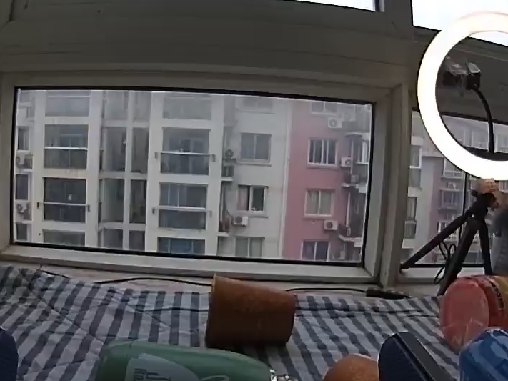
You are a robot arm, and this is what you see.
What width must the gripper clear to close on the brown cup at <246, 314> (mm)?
Somewhere near 61 mm.
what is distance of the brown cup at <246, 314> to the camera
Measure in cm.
Roughly 41.1 cm from the viewpoint.
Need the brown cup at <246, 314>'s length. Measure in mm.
around 85 mm
